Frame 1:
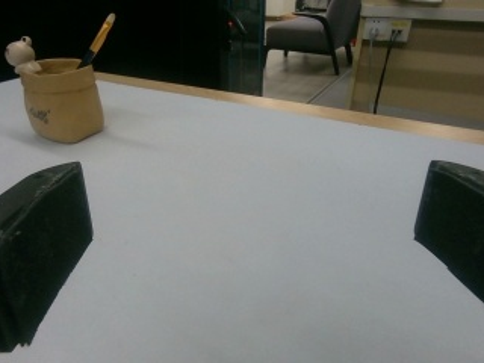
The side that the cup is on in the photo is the left.
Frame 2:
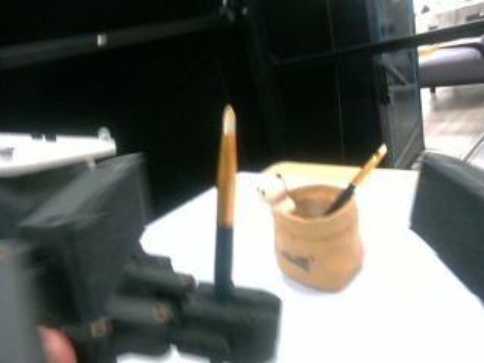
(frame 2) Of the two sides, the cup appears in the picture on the right.
